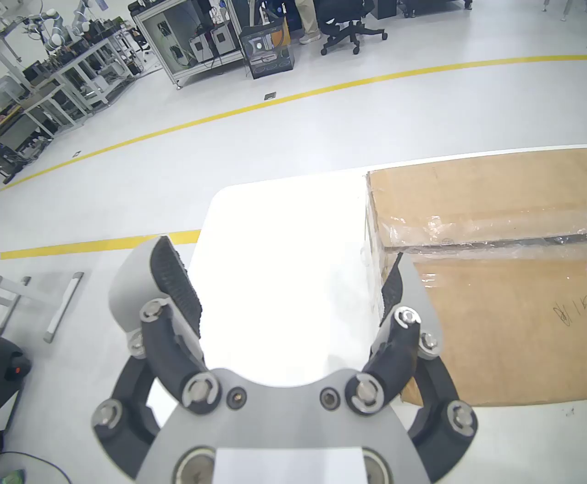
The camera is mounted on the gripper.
### What's the camera depth reading for the white worktop at (x=284, y=219)? Round it.
48 cm

### Is the spot at (x=363, y=296) nearer to the camera than the spot at (x=106, y=93), or the other way round?
the spot at (x=363, y=296)

### Distance of the spot at (x=106, y=93) relative to the white worktop at (x=284, y=219)? Round it.
453 cm

### Say the depth of the spot at (x=84, y=309). Round it.
132 cm

### I'd like the distance from the camera to the spot at (x=217, y=356). Round it.
37 cm

### what is distance of the spot at (x=90, y=304) to the camera
Round it.
133 cm

### Depth check: is the spot at (x=256, y=376) in front of the spot at (x=61, y=200) from the camera's point of view?
yep

